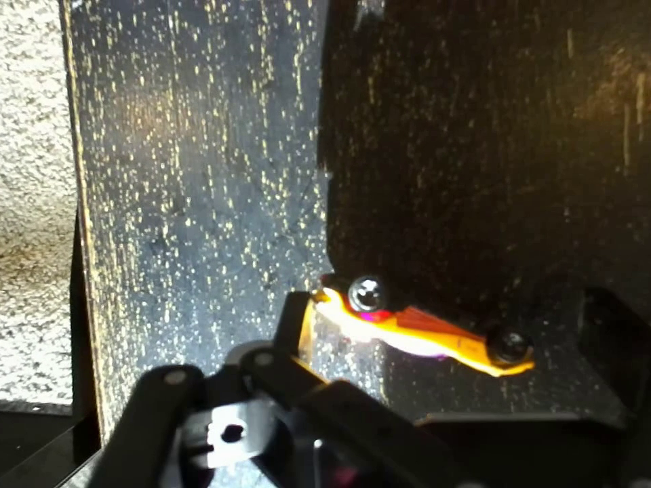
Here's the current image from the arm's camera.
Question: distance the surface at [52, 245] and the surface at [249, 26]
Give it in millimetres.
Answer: 547mm.

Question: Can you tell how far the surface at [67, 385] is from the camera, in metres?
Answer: 0.638m.

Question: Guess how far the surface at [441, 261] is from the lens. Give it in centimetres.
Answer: 17.4cm.

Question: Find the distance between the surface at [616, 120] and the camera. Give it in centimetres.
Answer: 16.4cm.

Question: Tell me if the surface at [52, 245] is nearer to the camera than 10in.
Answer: No.

